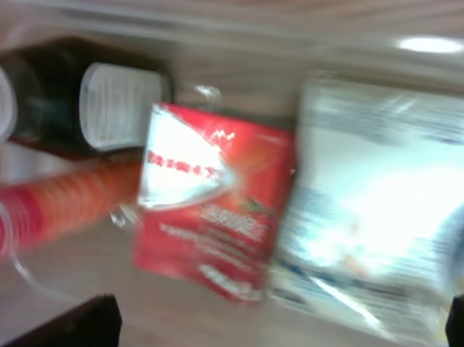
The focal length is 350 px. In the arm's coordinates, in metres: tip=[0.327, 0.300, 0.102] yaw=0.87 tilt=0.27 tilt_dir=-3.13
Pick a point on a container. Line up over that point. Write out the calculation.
Container: at (243, 54)
Going straight down, the gripper lands at: (303, 240)
Offset right in the picture ~ -0.040 m
Offset up in the picture ~ 0.084 m
Picture right, in the arm's axes = (cos(yaw), sin(yaw)) = (cos(0.87), sin(0.87)) = (0.645, 0.764)
Picture up, in the arm's axes = (-sin(yaw), cos(yaw)) = (-0.764, 0.645)
Move = offset right * picture right + offset up * picture up = -0.040 * (0.645, 0.764) + 0.084 * (-0.764, 0.645) = (-0.090, 0.024) m
New position = tip + move = (0.327, 0.300) + (-0.090, 0.024) = (0.237, 0.324) m
Distance to move = sqrt((-0.090)**2 + 0.024**2) = 0.093 m
Lined up already (within 0.02 m)? 0.093 >= 0.02, so no
